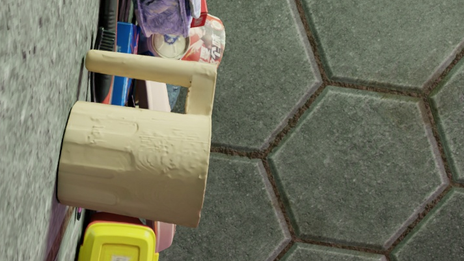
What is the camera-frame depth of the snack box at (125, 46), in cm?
66.5
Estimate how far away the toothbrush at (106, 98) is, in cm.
52.7
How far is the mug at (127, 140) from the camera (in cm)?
45.4
